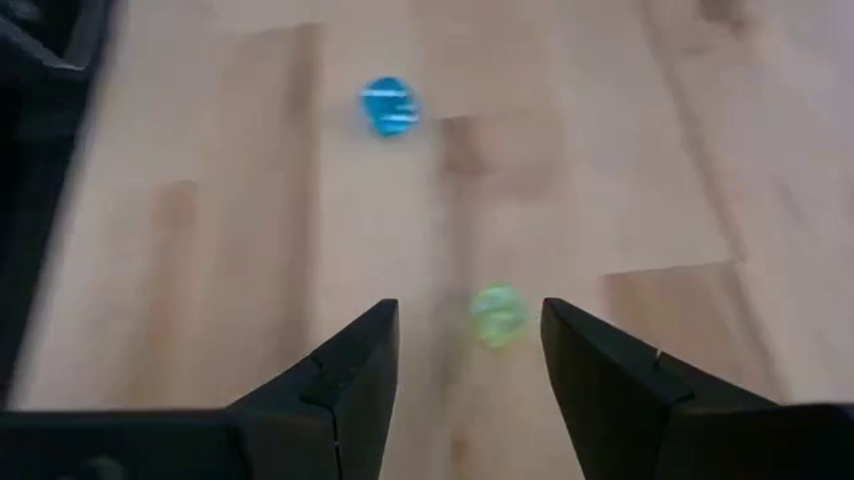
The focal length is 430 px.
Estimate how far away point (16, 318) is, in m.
0.140
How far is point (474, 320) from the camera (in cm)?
12.4
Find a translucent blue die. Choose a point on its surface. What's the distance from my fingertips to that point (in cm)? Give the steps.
Where the fingertips would meet: at (477, 312), depth ~ 10.9 cm
Translucent blue die: at (390, 104), depth ~ 14.0 cm
Ahead = object depth - fingertip depth = 14.0 - 10.9 = 3.1 cm
Right of the fingertips ~ -2.5 cm
Down from the fingertips ~ -6.2 cm
Distance = sqrt(ahead**2 + right**2 + down**2) = sqrt(3.1**2 + (-2.5)**2 + (-6.2)**2) = 7.4 cm
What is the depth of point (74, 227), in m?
0.150
